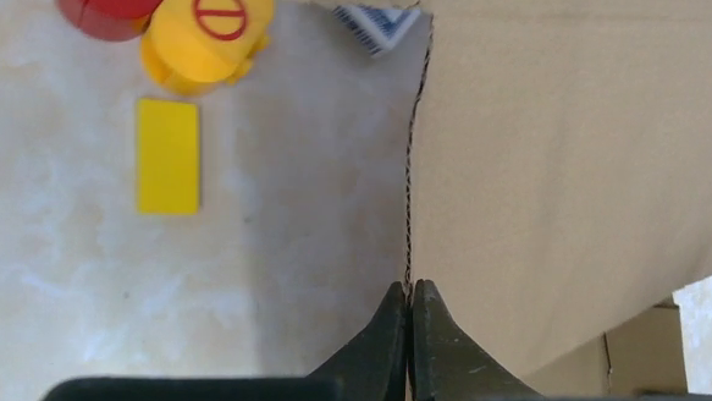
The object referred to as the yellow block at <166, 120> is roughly 0.049 meters long.
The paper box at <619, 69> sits 0.226 meters from the camera.
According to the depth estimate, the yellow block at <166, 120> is 0.233 meters from the camera.
